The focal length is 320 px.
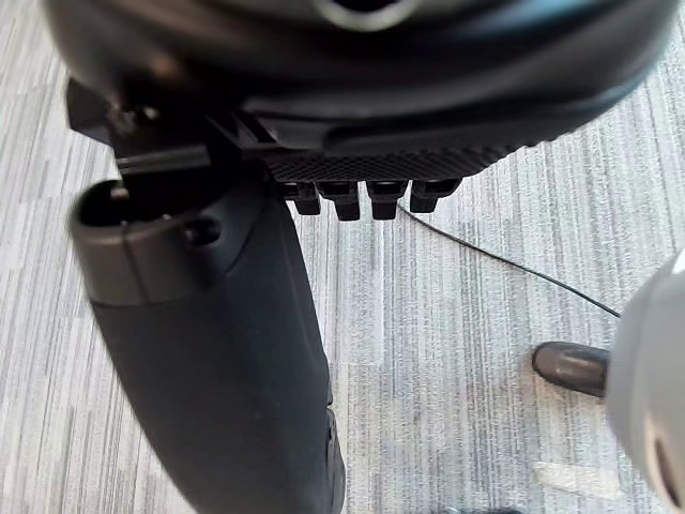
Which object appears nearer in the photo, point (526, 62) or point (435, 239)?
point (526, 62)

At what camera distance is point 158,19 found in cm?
4.1

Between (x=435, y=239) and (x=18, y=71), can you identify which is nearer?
(x=435, y=239)

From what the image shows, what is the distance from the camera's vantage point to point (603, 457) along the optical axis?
460 millimetres

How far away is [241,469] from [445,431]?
21.81 inches

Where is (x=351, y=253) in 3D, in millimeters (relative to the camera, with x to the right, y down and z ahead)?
(4, -17, 634)

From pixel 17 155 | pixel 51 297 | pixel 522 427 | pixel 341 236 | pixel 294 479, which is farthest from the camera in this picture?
pixel 17 155

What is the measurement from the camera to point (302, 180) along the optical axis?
0.079m

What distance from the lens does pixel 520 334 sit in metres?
0.522

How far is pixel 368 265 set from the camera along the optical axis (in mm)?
619

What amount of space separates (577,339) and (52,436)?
119.9 centimetres

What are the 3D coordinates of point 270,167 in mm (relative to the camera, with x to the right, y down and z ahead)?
(-17, -20, 69)

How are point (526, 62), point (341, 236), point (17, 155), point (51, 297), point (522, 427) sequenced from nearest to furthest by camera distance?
point (526, 62) < point (522, 427) < point (341, 236) < point (51, 297) < point (17, 155)

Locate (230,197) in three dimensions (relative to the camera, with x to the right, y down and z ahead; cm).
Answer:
(-1.9, -1.0, 5.1)

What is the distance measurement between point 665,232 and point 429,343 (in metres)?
0.395

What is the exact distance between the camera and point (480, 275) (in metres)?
0.555

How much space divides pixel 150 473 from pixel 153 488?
30 millimetres

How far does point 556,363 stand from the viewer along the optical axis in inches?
19.33

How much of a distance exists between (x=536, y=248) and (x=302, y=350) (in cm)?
57.0

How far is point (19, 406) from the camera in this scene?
0.873 meters

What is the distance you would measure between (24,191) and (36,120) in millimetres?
282

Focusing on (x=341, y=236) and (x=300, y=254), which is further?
(x=341, y=236)

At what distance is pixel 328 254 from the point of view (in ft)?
2.130
